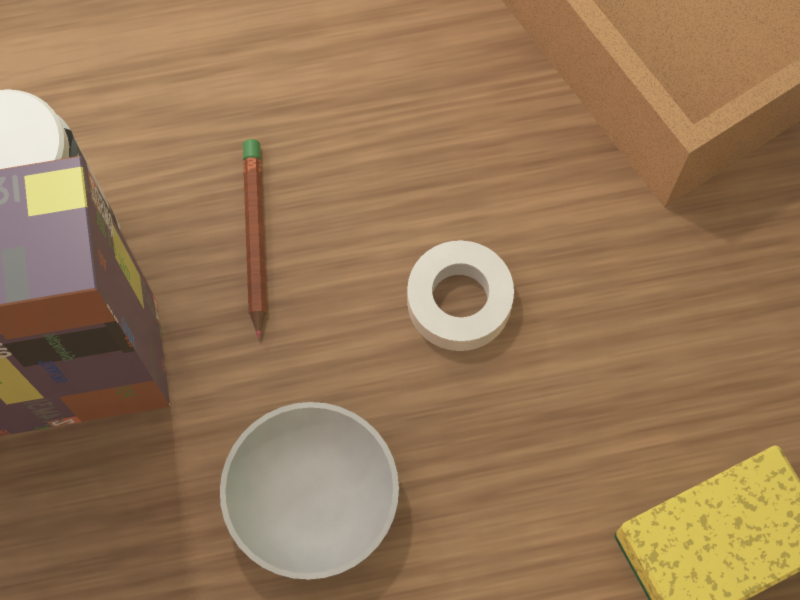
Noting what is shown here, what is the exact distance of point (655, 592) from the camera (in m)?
0.717

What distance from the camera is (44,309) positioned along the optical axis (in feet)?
1.968

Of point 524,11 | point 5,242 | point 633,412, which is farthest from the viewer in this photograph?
point 524,11

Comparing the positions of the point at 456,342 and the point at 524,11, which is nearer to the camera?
the point at 456,342

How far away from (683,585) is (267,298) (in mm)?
277

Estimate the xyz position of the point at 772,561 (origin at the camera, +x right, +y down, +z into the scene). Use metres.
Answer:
(0.191, 0.134, 0.716)

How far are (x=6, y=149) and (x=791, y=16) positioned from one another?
1.557 ft

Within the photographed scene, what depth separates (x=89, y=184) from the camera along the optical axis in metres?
0.619

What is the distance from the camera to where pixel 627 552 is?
0.736 m

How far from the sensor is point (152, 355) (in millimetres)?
735

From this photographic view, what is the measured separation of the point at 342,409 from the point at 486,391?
0.086m

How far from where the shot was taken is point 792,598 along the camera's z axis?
2.428ft

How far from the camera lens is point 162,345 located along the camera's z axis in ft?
2.581

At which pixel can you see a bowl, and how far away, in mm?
(309, 490), 756 mm

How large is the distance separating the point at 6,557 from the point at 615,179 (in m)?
0.403

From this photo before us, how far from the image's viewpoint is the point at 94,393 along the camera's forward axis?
72.6cm

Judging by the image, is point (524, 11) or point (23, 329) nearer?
point (23, 329)

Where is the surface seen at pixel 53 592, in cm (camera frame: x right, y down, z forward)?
(-18.4, 15.6, 74.2)
